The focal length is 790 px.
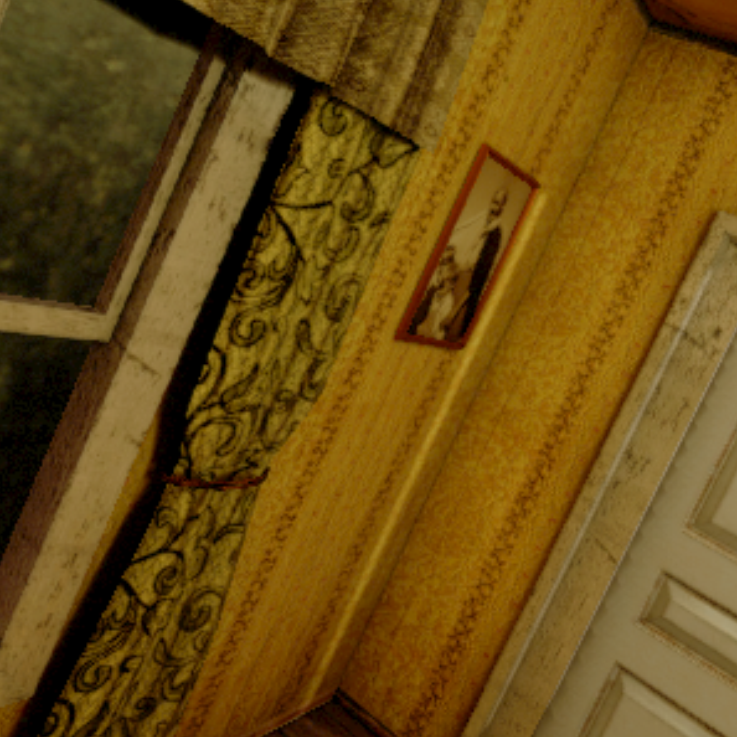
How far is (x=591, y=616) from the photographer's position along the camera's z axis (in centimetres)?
276

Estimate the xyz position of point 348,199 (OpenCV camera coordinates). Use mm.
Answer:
(-32, -385, 1810)

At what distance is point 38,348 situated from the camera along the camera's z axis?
65.5 inches

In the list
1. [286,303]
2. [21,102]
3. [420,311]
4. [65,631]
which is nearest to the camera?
[21,102]

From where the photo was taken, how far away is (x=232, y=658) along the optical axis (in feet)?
8.47

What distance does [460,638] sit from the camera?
9.95ft

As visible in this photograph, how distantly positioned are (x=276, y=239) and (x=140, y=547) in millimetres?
741

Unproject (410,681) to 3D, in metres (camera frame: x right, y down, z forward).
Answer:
(0.19, 1.20, 3.14)

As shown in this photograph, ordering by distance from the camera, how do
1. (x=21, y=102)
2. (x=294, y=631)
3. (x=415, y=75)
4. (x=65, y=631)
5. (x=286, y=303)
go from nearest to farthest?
(x=21, y=102), (x=415, y=75), (x=286, y=303), (x=65, y=631), (x=294, y=631)

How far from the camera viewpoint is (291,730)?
3084 millimetres

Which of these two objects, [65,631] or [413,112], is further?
[65,631]

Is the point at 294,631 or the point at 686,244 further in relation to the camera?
the point at 294,631

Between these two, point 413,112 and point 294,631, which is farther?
point 294,631

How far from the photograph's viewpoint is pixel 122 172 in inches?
63.1

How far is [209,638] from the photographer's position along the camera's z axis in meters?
2.21

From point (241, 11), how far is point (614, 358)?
190 centimetres

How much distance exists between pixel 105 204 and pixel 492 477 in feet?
6.04

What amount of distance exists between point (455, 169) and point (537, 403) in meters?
1.04

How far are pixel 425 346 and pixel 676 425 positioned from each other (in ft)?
2.99

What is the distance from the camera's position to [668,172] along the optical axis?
2672mm

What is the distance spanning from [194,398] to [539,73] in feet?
4.68

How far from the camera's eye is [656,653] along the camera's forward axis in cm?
267

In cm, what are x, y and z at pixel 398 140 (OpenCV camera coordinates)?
(8, -52, 180)
